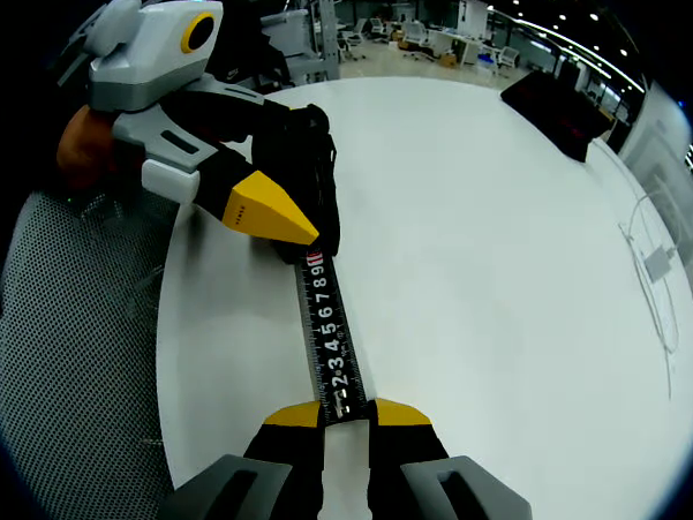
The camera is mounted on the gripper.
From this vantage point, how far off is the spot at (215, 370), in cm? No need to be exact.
~13 cm
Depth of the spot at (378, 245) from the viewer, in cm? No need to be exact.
~17 cm
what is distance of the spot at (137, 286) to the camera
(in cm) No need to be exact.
~17 cm
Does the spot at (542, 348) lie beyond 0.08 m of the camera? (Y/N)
Y
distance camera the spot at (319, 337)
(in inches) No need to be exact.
~5 in
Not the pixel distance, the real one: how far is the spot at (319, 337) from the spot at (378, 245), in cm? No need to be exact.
~8 cm
